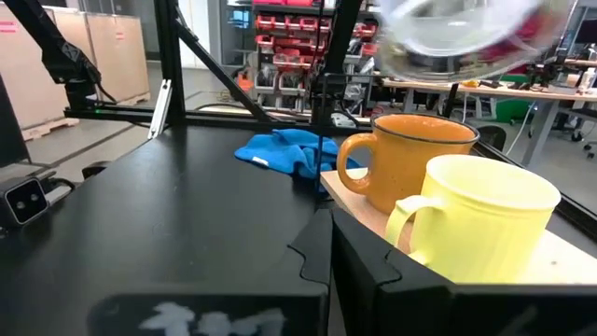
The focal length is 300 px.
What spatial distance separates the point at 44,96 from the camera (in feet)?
8.307

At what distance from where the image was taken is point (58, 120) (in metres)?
2.700

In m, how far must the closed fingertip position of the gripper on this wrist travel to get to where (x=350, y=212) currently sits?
0.238

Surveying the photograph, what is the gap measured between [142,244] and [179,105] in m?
0.466

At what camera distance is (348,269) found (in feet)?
0.255

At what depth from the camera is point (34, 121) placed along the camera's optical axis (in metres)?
2.464

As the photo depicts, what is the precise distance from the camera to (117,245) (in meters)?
0.326

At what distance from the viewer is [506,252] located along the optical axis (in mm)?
201

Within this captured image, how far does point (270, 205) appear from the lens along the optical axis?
0.419 meters

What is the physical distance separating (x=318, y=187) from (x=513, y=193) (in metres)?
0.283

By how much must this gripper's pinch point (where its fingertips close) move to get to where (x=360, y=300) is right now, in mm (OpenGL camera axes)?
(3, -11, 41)

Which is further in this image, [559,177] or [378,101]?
[378,101]

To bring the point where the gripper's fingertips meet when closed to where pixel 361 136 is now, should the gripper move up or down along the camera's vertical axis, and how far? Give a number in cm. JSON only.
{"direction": "up", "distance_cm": 5.3}

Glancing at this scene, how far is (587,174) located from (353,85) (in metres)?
2.368

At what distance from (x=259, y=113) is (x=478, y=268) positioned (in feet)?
1.943

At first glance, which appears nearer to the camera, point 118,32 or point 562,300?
point 562,300

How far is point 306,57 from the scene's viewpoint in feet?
7.189

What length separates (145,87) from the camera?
369.8 cm

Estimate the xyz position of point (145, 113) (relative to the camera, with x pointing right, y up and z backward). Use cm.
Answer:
(-38.0, 13.6, -73.6)

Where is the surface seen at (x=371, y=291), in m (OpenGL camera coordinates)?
(0.015, -0.025, -0.061)

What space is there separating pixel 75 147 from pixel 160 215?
8.892 ft

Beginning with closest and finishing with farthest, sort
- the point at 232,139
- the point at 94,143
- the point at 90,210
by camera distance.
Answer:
the point at 90,210 < the point at 232,139 < the point at 94,143

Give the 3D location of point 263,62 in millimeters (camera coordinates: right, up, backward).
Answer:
(-269, 793, -2237)

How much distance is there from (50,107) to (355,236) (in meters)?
3.394

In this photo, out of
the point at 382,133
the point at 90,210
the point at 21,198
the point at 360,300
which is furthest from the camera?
the point at 90,210

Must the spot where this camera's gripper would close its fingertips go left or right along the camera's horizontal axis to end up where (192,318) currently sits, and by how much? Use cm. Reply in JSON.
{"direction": "left", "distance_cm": 2.3}

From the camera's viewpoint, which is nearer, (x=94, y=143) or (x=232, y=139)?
(x=232, y=139)
